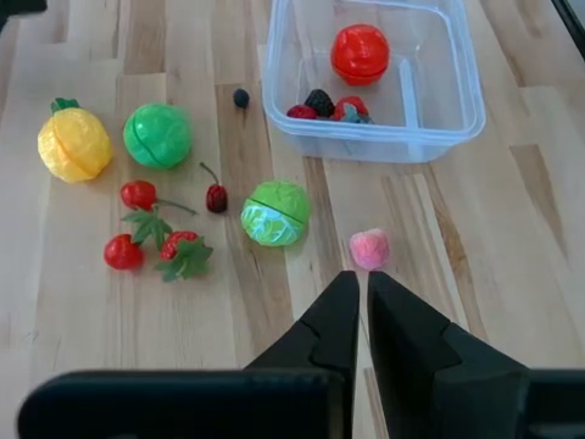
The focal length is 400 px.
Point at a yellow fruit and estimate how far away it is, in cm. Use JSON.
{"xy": [74, 142], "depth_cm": 28.9}
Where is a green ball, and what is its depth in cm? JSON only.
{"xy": [157, 132], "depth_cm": 30.0}
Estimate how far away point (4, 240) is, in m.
0.290
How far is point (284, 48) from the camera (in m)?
0.344
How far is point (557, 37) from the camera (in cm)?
45.4
